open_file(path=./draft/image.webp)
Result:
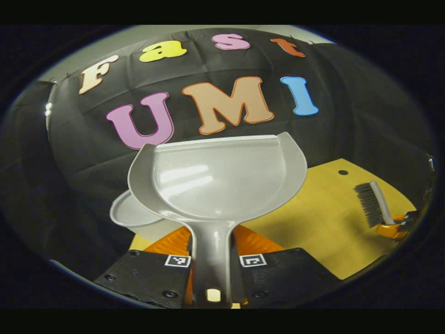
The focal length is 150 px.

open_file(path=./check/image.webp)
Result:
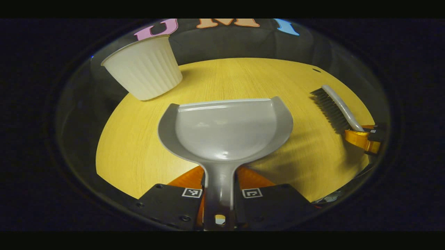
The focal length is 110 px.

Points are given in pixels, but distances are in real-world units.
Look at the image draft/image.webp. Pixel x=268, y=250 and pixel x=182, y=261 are 0.059 meters apart.
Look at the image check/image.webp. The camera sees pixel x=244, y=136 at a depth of 0.156 meters.
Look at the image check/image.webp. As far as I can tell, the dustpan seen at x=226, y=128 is 0.166 meters from the camera.
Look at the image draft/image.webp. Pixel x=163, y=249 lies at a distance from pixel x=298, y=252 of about 0.090 meters.
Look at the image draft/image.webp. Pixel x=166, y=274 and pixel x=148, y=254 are 0.023 meters apart.
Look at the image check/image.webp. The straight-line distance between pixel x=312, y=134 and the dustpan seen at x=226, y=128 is 0.151 meters.
